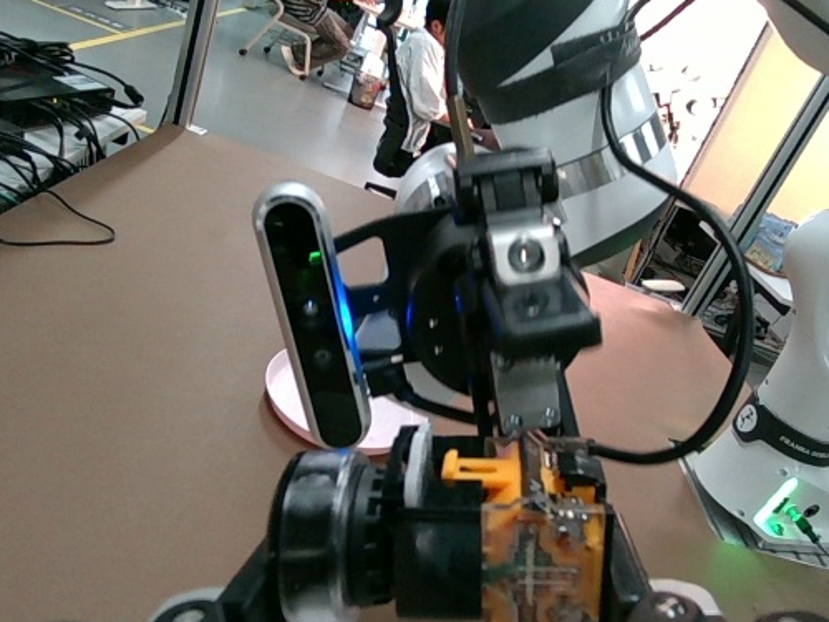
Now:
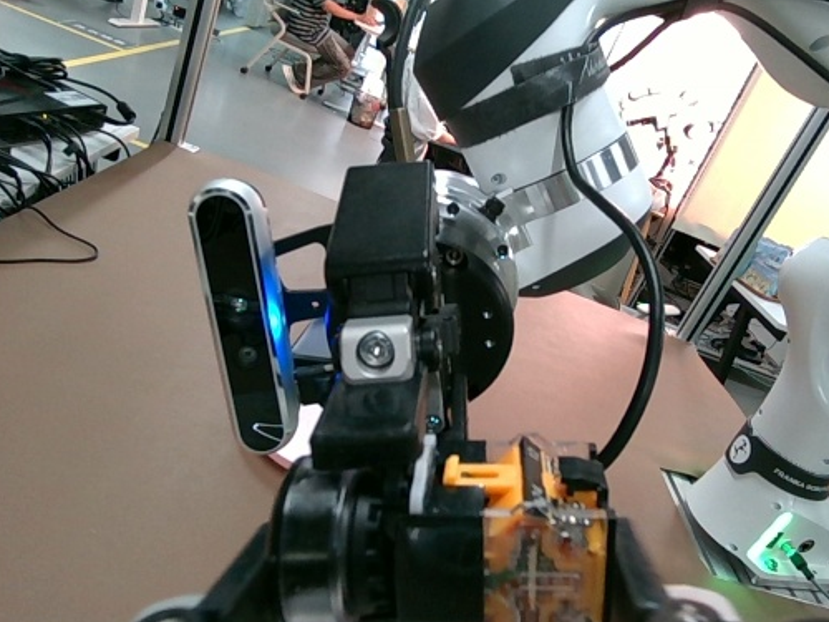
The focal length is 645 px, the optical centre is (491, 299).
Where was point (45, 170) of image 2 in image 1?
[58, 153]
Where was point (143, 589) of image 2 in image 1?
[178, 554]
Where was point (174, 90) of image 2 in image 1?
[181, 74]
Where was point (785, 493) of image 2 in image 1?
[791, 460]
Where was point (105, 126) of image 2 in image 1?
[113, 110]
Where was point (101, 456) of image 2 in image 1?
[131, 430]
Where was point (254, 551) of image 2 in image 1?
on the gripper
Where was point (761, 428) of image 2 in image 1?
[768, 397]
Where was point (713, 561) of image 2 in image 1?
[721, 526]
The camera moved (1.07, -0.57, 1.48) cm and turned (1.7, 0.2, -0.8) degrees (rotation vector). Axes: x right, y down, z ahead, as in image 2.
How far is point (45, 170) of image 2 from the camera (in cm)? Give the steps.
Match in image 1: (58, 153)
Lens distortion: small
Corrected for the turn = (58, 153) rotated by (-1.7, -0.2, 0.8) degrees = (59, 167)
Shift in x = 59 - 45 = 14 px
Pixels from centre = 59 - 491 = -432 px
Depth = (focal length * move right - pixels from centre * move ahead) / shift = (645 * 1.07 - (-432) * 1.48) / 14 = (690.15 - (-639.36)) / 14 = 1329.51 / 14 = 95.0 cm
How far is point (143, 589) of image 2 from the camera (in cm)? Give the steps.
Match in image 1: (178, 554)
Lens distortion: small
Corrected for the turn = (178, 554) rotated by (-1.7, -0.2, 0.8) degrees = (168, 572)
Shift in x = 168 - 143 = 25 px
Pixels from centre = 168 - 491 = -323 px
Depth = (focal length * move right - pixels from centre * move ahead) / shift = (645 * 1.07 - (-323) * 1.48) / 25 = (690.15 - (-478.04)) / 25 = 1168.19 / 25 = 46.7 cm
